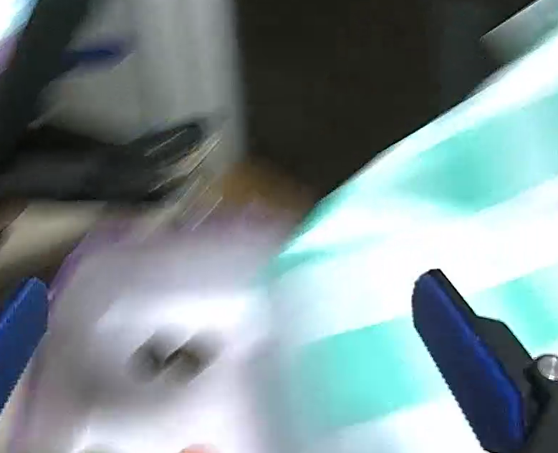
Operator: Guess how far pixel (367, 409) is from the lens. In cm, please. Round it.
Robot: 24 cm
Operator: Could you estimate how far pixel (473, 162) is from the camera in cm? Round it.
Robot: 32 cm
Operator: Which of pixel (112, 356) and pixel (119, 205) is at the front, depth-wise?
Robot: Pixel (119, 205)
